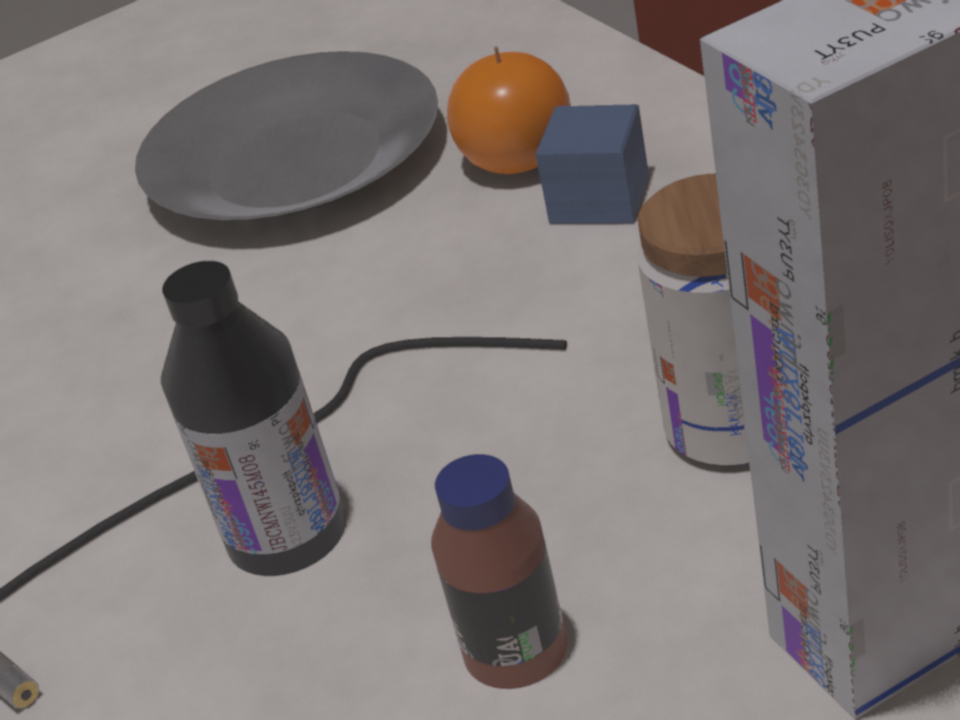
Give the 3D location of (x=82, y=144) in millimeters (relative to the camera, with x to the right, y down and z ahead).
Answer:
(-271, -147, 1146)

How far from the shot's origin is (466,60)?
3.732 feet

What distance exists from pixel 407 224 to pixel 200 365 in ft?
0.982

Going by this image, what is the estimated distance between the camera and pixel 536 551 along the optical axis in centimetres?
67.1

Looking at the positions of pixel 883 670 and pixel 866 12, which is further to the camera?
pixel 883 670

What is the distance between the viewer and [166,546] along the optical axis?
0.814 m

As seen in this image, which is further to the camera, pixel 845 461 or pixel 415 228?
pixel 415 228

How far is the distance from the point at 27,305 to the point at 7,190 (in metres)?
0.145

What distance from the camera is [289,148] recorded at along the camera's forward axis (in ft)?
3.548

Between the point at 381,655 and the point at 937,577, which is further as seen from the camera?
the point at 381,655

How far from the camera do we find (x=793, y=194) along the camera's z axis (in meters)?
0.520

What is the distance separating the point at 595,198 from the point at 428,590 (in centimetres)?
28.4

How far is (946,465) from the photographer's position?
1.992 feet

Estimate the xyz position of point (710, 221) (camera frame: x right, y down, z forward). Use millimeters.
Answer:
(99, -59, 720)

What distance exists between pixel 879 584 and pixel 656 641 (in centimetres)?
12.0

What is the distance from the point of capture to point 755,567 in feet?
2.402

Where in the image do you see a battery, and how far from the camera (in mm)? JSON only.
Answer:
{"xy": [16, 684], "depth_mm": 740}

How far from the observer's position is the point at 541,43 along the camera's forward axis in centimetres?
113.7
